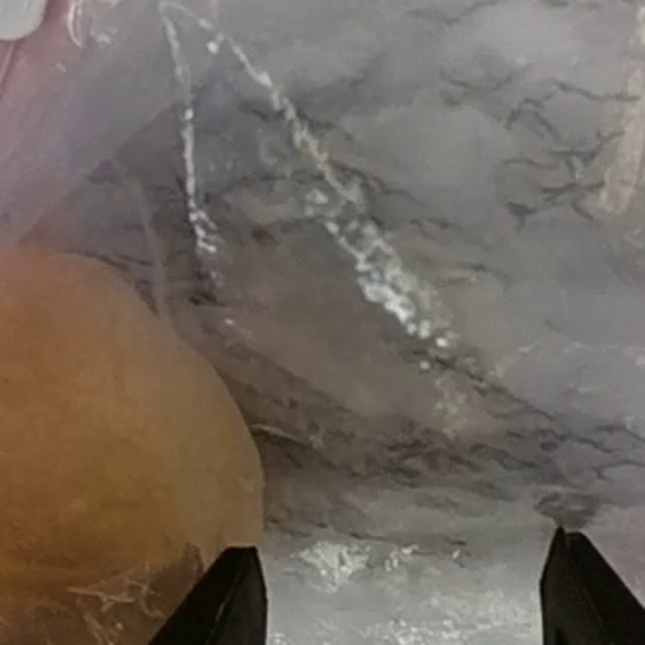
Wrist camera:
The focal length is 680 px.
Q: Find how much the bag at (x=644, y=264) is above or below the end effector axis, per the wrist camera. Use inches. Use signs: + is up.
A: +1.1
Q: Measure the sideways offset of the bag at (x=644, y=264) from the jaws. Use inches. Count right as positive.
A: +1.7
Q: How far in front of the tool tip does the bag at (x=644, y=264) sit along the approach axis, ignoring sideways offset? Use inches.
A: 1.7
